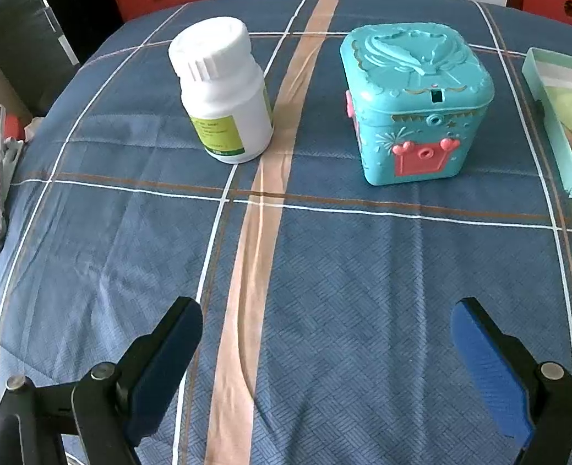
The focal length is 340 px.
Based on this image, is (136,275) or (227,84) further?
(136,275)

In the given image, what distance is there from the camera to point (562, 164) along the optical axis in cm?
18.9

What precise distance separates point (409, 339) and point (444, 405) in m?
0.043

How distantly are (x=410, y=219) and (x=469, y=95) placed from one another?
0.089 m

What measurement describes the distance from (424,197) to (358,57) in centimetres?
10.2

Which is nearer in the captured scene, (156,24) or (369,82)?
(369,82)

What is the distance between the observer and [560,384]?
0.182 feet

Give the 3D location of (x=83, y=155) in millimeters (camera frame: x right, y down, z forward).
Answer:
(-205, -72, 289)

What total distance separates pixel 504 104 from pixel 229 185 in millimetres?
244

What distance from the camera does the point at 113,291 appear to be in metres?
0.221

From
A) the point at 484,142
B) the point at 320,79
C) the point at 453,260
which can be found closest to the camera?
the point at 453,260

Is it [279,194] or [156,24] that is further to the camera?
[156,24]

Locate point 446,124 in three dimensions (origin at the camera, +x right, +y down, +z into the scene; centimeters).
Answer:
(8.7, -5.9, 16.3)

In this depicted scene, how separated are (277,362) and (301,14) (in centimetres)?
37.8

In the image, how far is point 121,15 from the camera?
0.517 meters

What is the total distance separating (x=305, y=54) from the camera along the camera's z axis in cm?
30.4

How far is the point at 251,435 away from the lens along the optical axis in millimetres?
164

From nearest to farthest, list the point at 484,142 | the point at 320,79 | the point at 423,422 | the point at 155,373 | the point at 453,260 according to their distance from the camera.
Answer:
the point at 155,373 → the point at 423,422 → the point at 453,260 → the point at 484,142 → the point at 320,79

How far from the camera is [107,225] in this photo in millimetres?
249

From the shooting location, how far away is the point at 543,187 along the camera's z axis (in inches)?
7.71

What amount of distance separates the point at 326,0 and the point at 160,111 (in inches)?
10.31

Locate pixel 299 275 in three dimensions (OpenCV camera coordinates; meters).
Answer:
(0.008, 0.026, 0.204)

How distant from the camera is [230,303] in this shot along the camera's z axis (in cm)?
20.3
